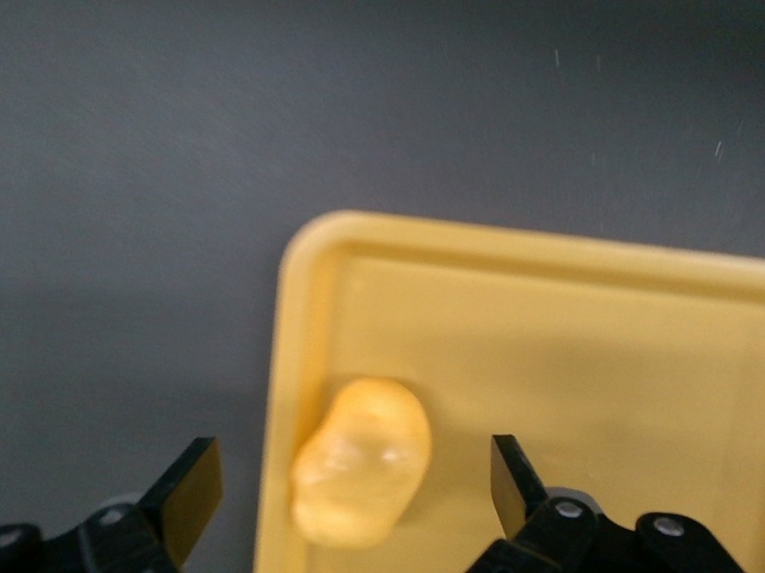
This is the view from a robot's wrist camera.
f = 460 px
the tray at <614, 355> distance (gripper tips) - 184 mm.
